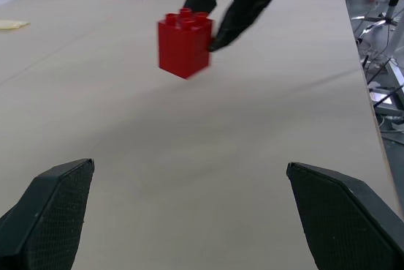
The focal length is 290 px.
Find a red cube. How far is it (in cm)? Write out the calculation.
Position in the image: (185, 42)
Edges: (180, 77), (186, 8)
Apparent size = sqrt((186 - 180)^2 + (77 - 8)^2) = 69 px
True size ≈ 5.7 cm
Depth = focal length * true size / apparent size = 290 * 5.7 / 69 = 24.0 cm
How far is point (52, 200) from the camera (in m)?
0.068
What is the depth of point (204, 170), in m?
0.208
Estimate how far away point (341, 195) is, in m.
0.073
